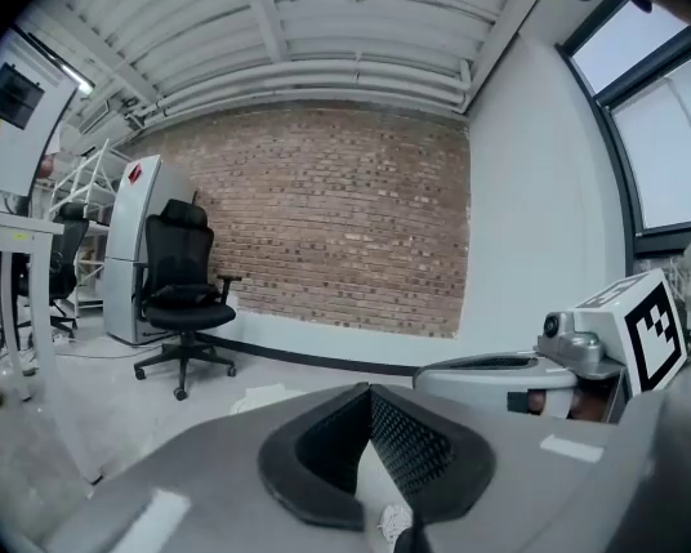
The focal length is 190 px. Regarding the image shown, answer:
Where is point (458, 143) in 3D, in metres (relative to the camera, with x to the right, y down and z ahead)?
(1.070, -1.335, 1.532)

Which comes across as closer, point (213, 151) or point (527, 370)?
point (527, 370)

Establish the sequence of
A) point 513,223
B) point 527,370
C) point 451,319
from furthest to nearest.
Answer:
1. point 451,319
2. point 513,223
3. point 527,370

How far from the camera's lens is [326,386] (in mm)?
1206

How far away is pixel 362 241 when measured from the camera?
1552mm

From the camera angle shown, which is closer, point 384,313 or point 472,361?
point 472,361

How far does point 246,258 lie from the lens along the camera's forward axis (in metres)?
1.62

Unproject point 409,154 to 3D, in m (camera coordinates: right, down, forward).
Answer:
(0.554, -1.123, 1.557)

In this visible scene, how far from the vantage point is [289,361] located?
59.04 inches

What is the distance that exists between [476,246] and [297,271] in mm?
1487

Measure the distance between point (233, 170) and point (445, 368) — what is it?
87.48 inches

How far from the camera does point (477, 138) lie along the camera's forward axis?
4.527 ft

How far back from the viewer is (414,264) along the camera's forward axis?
1516mm

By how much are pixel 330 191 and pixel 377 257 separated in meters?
0.68

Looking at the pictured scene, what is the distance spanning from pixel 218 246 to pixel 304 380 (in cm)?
139.0

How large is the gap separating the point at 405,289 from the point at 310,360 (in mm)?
970

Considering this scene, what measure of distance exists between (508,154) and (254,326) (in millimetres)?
2376

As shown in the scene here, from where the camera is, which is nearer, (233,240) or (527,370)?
(527,370)

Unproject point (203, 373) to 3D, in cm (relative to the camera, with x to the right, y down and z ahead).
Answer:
(-96.8, 62.4, 106.9)

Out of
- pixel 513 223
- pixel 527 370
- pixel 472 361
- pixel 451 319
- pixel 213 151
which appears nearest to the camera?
pixel 527 370

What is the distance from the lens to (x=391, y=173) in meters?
1.56

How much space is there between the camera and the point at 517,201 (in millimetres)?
912

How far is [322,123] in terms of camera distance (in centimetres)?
162.4
